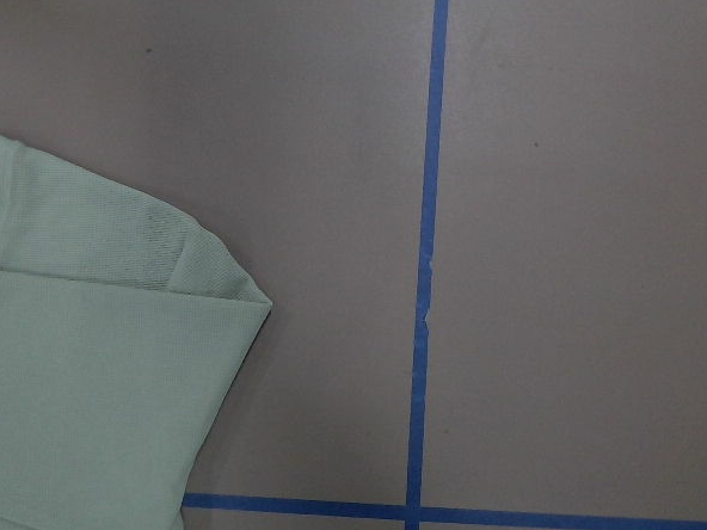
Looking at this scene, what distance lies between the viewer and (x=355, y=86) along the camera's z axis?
408 millimetres

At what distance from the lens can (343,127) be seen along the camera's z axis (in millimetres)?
405

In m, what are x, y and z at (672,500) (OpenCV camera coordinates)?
(0.220, 0.163, 0.384)

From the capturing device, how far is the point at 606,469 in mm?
385

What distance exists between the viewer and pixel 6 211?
0.396 m

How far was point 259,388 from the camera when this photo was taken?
1.278ft

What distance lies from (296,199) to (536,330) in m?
0.195

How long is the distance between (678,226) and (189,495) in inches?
15.57

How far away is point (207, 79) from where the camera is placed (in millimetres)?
408

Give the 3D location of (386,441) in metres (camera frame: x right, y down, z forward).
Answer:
(0.023, 0.123, 0.387)

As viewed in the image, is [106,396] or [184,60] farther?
[184,60]

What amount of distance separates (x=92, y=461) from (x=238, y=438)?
9.9cm

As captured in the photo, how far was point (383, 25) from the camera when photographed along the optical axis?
1.349 ft

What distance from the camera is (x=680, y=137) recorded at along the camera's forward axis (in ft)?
1.326

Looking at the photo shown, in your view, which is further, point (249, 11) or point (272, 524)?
point (249, 11)

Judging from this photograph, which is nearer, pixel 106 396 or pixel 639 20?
pixel 106 396

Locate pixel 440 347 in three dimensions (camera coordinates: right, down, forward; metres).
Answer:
(0.061, 0.059, 0.392)

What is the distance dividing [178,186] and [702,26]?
407 millimetres

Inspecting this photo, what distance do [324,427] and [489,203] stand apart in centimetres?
19.9

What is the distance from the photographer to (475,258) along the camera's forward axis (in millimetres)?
397

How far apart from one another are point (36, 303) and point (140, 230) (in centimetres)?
8.9
